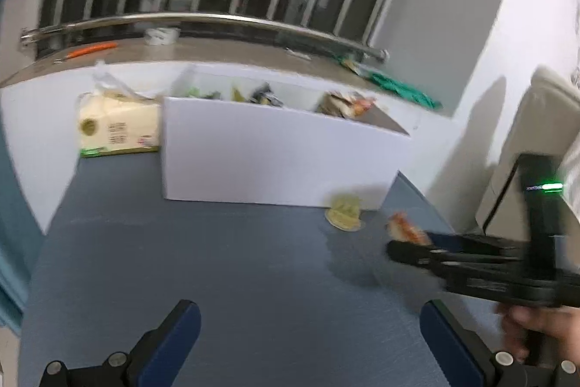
9cm: is the jelly cup wider than that? Reply YES or NO.

NO

If you stretched a string from the jelly cup located at (345, 213) straight to the steel rail located at (204, 18), how long would it be (cm)?

about 77.2cm

How far do you reckon the white box located at (273, 157) is from the yellow tissue pack located at (118, 124) (cm)?

about 23.1cm

What's farther from the viewpoint: the white box or the steel rail?

the steel rail

